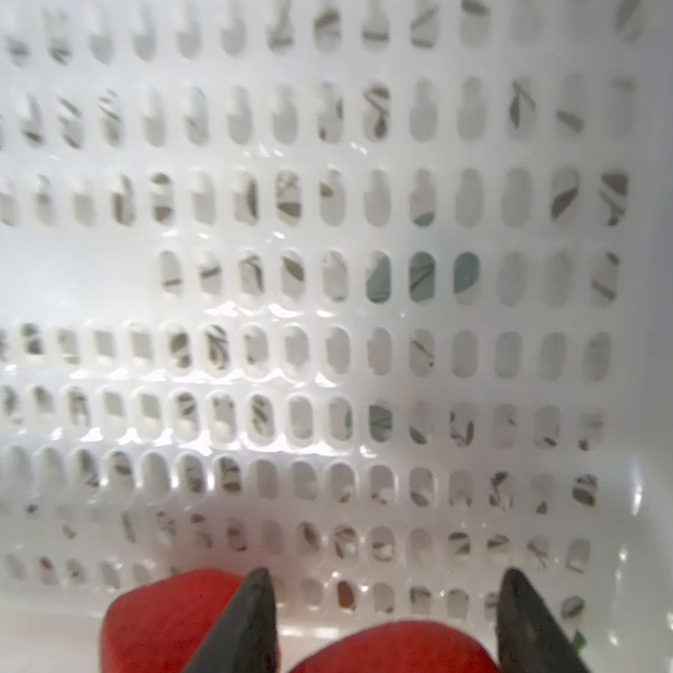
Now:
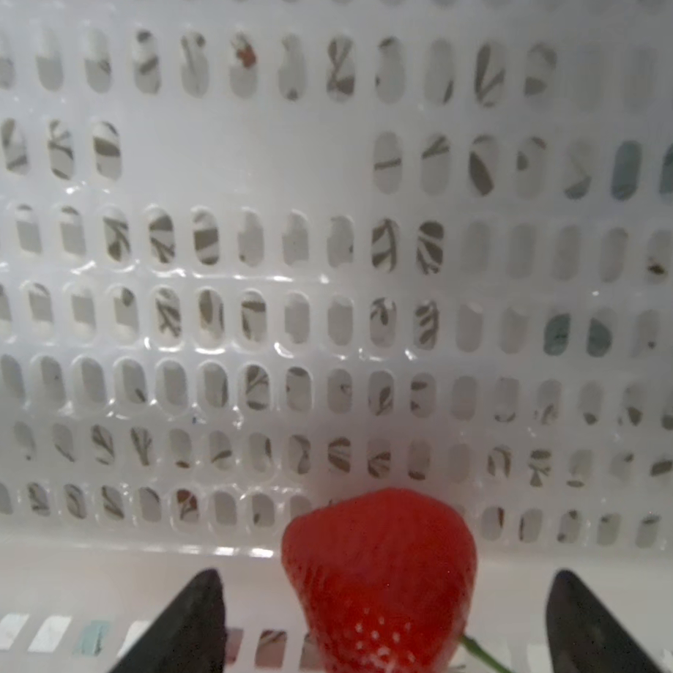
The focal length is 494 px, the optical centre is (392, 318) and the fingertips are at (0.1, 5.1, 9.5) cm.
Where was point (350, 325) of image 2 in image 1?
[160, 415]
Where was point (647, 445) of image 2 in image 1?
[441, 524]
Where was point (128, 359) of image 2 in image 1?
out of view
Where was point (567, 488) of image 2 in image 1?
[374, 562]
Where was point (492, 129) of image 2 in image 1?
[255, 247]
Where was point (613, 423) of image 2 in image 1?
[406, 503]
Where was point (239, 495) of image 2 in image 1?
[88, 562]
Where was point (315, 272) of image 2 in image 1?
[125, 370]
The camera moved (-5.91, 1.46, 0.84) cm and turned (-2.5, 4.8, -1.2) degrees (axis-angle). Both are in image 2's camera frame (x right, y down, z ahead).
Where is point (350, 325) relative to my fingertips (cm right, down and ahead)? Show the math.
In image 1: (160, 415)
Lens distortion: small
With the camera's turn undone = (160, 415) rotated by (2.5, -4.8, 1.2) degrees = (107, 391)
Parallax in x = 107 - 350 = -243 px
Pixels from centre = 107 - 392 = -285 px
Depth = (focal length × move right - pixels from centre × move ahead) / parallax = (494 × (-5.91) - (-285) × 0.84) / (-243) = (-2919.54 - (-239.4)) / (-243) = -2680.14 / (-243) = 11.0 cm
Right of the camera = (x - centre x) × depth / focal length = (350 - 392) × 11.0 / 494 = -0.9 cm
Down from the camera = (y - centre y) × depth / focal length = (325 - 318) × 11.0 / 494 = 0.2 cm
Offset = (right, down, depth) - fingertips = (-0.9, 0.2, 11.0) - (0.1, 5.1, 9.5) = (-1.0, -4.9, 1.5) cm
Would closing now pinch that exact spot? no
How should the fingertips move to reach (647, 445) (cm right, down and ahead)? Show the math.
In image 1: (441, 524)
Lens distortion: small
With the camera's turn undone = (441, 524) rotated by (2.5, -4.8, 1.2) degrees = (395, 499)
Parallax in x = 395 - 647 = -252 px
Pixels from centre = 395 - 392 = 3 px
Depth = (focal length × move right - pixels from centre × move ahead) / parallax = (494 × (-5.91) - 3 × 0.84) / (-252) = (-2919.54 - 2.52) / (-252) = -2922.06 / (-252) = 11.6 cm
Right of the camera ≈ 6.0 cm
Down from the camera ≈ 2.8 cm
Offset = (right, down, depth) - fingertips = (6.0, 2.8, 11.6) - (0.1, 5.1, 9.5) = (5.9, -2.3, 2.1) cm
Would closing now pinch that exact spot? no
